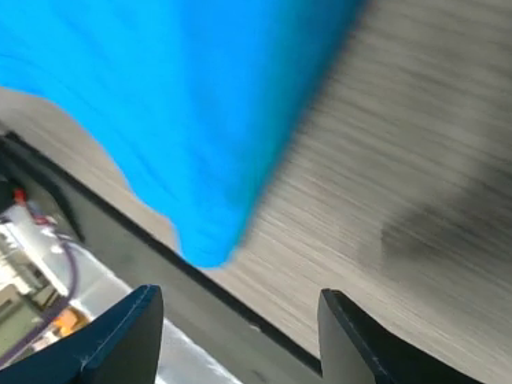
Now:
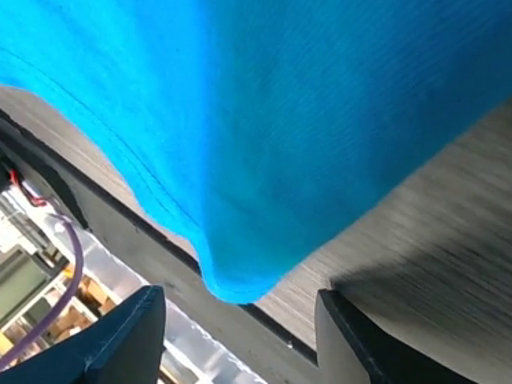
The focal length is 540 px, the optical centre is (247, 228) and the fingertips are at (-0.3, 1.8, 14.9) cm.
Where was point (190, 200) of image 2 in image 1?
[169, 175]
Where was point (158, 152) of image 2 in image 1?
[144, 137]
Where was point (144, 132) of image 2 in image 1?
[134, 120]
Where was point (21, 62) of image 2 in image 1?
[43, 72]
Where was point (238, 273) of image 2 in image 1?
[203, 225]
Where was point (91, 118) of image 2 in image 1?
[95, 117]
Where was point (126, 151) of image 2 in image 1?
[122, 142]
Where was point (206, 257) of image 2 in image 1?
[182, 222]
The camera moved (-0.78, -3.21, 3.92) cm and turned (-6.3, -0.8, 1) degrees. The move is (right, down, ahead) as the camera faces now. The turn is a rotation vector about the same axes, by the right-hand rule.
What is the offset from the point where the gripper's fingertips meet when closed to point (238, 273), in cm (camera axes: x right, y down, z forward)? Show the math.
In image 1: (203, 225)
Lens distortion: small
Without the rotation = (203, 225) rotated by (6.3, 0.8, -1) degrees = (210, 166)
Disparity in y = 166 - 273 = -107 px
Pixels from centre = 166 - 228 = -62 px
Depth = (focal length · move down - pixels from centre · move ahead) / disparity = (540 · (-3.21) - (-62) · 3.92) / (-107) = (-1733.4 - (-243.04)) / (-107) = -1490.36 / (-107) = 13.9 cm
Right of the camera = (x - centre x) · depth / focal length = (238 - 247) · 13.9 / 540 = -0.2 cm
Down from the camera = (y - centre y) · depth / focal length = (273 - 228) · 13.9 / 540 = 1.2 cm
From the fingertips = (right, down, depth) - fingertips = (-0.2, 1.2, 13.9) - (-0.3, 1.8, 14.9) = (0.1, -0.6, -1.0) cm
Would closing now pinch that exact spot? maybe
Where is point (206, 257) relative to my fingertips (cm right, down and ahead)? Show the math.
In image 1: (182, 222)
Lens distortion: small
Without the rotation = (182, 222) rotated by (6.3, 0.8, -1) degrees = (189, 163)
Disparity in y = 163 - 257 = -94 px
Pixels from centre = 163 - 228 = -65 px
Depth = (focal length · move down - pixels from centre · move ahead) / disparity = (540 · (-3.21) - (-65) · 3.92) / (-94) = (-1733.4 - (-254.8)) / (-94) = -1478.6 / (-94) = 15.7 cm
Right of the camera = (x - centre x) · depth / focal length = (206 - 247) · 15.7 / 540 = -1.2 cm
Down from the camera = (y - centre y) · depth / focal length = (257 - 228) · 15.7 / 540 = 0.8 cm
From the fingertips = (right, down, depth) - fingertips = (-1.2, 0.8, 15.7) - (-0.3, 1.8, 14.9) = (-0.9, -1.0, 0.8) cm
Would closing now pinch that exact spot? maybe
